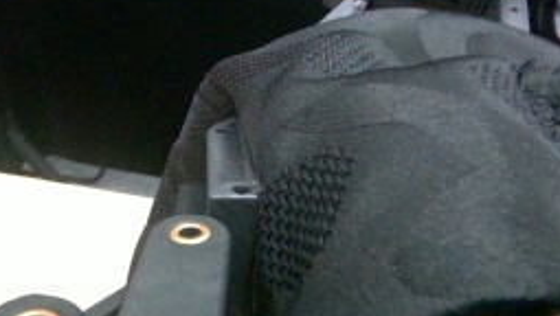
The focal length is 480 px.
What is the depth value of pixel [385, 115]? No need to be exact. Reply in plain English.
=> The distance between the lens and pixel [385, 115] is 3 inches.
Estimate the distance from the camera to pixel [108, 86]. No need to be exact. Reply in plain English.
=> The camera depth at pixel [108, 86] is 49 inches.
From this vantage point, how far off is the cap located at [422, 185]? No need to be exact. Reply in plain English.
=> The estimated depth of the cap located at [422, 185] from the camera is 3 inches.
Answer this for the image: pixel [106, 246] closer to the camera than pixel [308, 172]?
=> no
